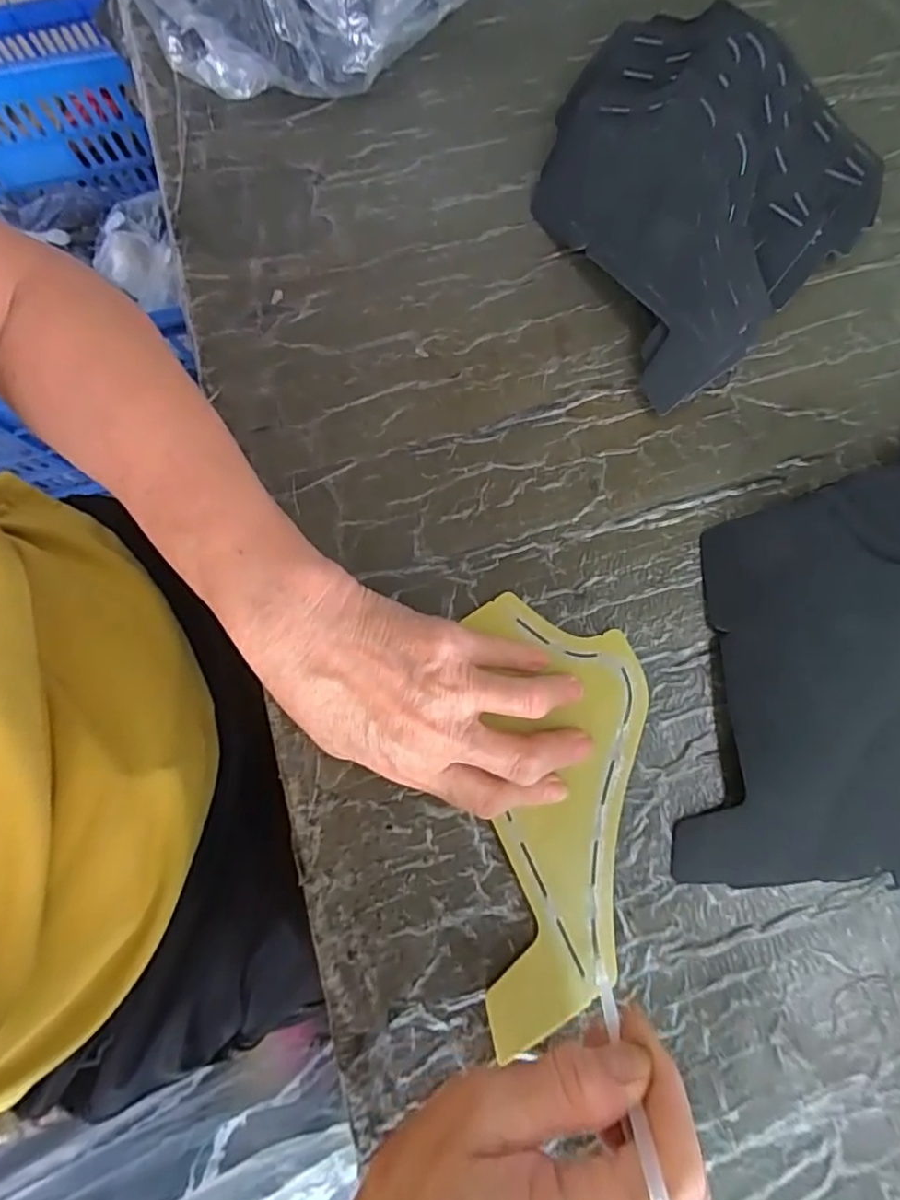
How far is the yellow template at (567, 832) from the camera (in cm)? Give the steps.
Edge pixels: (504, 594), (531, 1053)
True size ≈ 22.1 cm
Apparent size = √((531 − 504)² + (1053 − 594)²) = 460 px
Focal length ≈ 590 px
Depth = focal length × true size / apparent size = 590 × 22.1 / 460 = 28.3 cm
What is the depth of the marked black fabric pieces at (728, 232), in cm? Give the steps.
Edge pixels: (587, 63), (783, 307)
True size ≈ 19.6 cm
Apparent size = √((783 − 587)² + (307 − 63)²) = 313 px
Depth = focal length × true size / apparent size = 590 × 19.6 / 313 = 36.9 cm
